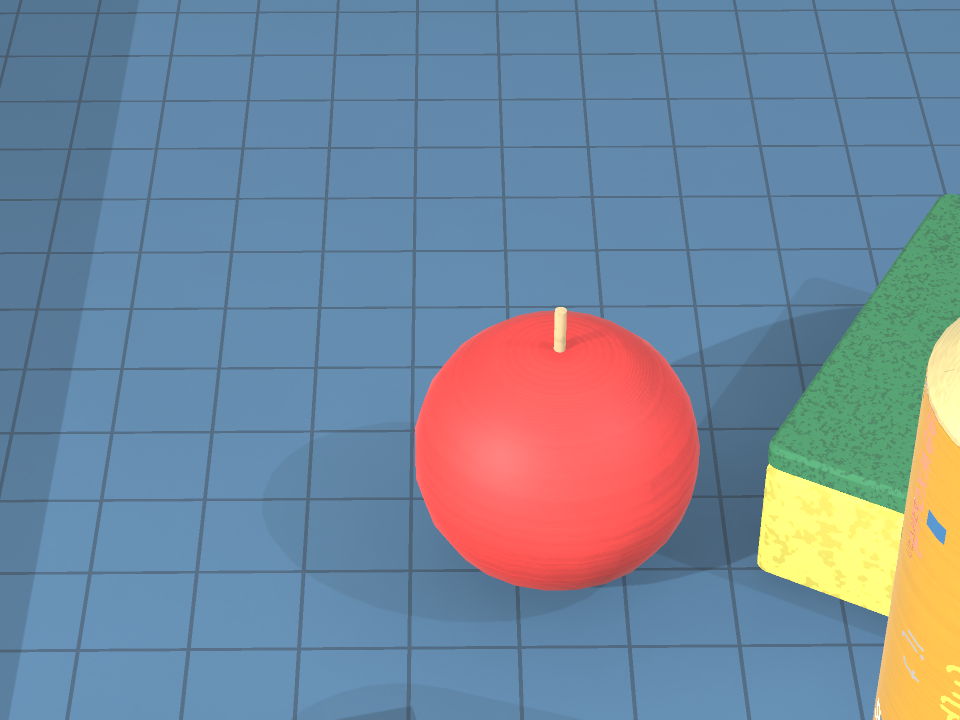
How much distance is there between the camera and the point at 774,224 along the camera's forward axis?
643 millimetres

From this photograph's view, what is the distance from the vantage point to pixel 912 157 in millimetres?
667

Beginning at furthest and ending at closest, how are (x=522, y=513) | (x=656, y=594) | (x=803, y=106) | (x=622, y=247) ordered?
1. (x=803, y=106)
2. (x=622, y=247)
3. (x=656, y=594)
4. (x=522, y=513)

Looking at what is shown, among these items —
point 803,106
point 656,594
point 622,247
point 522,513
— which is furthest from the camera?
point 803,106

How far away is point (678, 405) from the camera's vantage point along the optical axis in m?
0.516

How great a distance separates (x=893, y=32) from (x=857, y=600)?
0.240m

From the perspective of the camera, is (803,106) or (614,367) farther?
(803,106)

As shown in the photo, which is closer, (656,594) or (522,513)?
(522,513)

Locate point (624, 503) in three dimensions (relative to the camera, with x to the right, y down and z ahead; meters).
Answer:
(0.030, 0.030, 0.505)

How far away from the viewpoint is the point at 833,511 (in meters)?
0.519

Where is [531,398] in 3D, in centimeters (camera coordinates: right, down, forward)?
(1.1, 0.8, 50.4)

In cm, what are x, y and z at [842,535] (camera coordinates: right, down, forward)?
(7.7, 3.7, 52.2)

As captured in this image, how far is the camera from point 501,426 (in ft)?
1.651

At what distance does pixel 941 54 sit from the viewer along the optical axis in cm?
70.7

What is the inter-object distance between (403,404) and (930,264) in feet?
0.421

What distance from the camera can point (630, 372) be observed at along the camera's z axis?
511mm

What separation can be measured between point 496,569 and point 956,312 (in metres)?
0.123

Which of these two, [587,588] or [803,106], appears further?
[803,106]

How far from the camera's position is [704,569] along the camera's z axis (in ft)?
1.780

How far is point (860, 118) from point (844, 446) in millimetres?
186

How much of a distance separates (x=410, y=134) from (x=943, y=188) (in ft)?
0.476

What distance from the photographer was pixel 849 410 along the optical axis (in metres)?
0.527

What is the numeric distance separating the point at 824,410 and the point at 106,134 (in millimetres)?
241
